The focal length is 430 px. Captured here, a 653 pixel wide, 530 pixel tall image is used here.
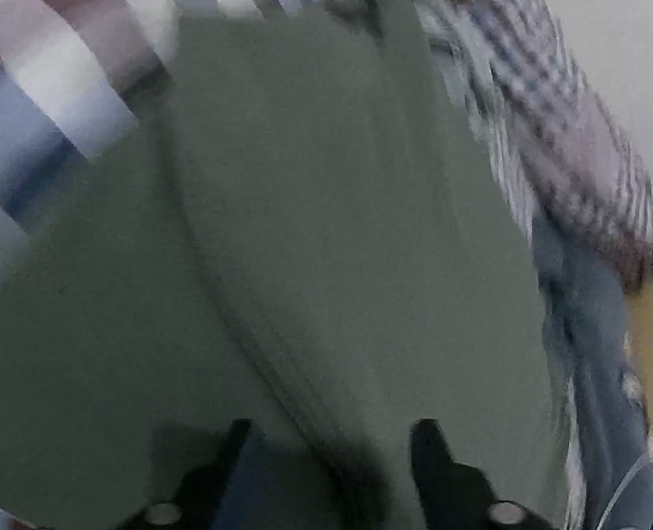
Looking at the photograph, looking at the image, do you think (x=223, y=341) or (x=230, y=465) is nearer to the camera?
(x=230, y=465)

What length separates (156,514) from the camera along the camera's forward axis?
0.066 meters

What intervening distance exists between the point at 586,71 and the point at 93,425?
5.088ft

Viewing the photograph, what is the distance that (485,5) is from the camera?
0.728 m

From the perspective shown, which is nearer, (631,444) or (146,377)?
(146,377)

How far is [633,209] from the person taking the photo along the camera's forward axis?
97.8cm

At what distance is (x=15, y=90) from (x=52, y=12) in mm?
32

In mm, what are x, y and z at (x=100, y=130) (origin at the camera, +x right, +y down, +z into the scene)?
(-66, -42, 111)

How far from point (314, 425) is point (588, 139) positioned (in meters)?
1.060

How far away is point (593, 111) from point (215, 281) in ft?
3.714

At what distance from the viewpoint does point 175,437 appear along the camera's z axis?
0.100 m

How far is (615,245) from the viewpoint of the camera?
1.050m

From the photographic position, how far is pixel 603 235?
104.0 cm

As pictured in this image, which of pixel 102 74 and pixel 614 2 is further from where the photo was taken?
pixel 614 2

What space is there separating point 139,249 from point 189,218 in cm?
1.8

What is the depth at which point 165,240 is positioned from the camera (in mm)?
116

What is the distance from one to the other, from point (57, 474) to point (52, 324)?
36 mm

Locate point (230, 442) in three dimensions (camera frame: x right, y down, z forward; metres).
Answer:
(-0.023, 0.042, 0.095)

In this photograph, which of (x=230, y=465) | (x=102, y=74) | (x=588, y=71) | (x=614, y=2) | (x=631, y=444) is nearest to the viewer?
(x=230, y=465)

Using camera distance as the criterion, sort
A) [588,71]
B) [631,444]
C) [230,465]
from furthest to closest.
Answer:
[588,71] > [631,444] > [230,465]

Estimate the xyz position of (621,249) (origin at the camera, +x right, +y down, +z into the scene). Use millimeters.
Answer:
(863, -72, 1058)

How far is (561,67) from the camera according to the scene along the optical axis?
824mm

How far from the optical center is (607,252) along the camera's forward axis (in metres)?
1.083
